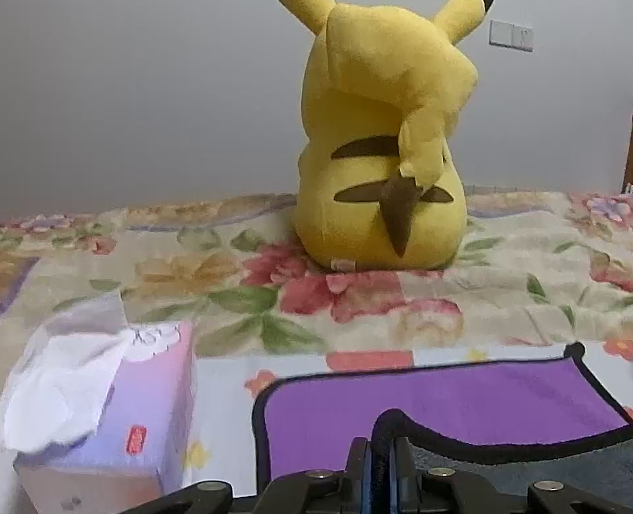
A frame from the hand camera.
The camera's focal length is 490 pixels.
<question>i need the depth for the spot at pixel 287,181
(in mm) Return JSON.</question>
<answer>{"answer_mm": 1609}</answer>
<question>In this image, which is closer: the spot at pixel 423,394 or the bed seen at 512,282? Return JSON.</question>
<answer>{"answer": "spot at pixel 423,394"}</answer>
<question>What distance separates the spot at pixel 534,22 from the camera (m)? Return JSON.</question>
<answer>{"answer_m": 1.478}</answer>
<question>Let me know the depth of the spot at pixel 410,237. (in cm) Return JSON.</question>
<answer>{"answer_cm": 59.6}</answer>
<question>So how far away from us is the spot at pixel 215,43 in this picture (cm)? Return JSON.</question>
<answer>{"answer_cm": 142.8}</answer>
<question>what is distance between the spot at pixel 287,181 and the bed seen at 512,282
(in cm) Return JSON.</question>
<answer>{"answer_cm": 109.8}</answer>
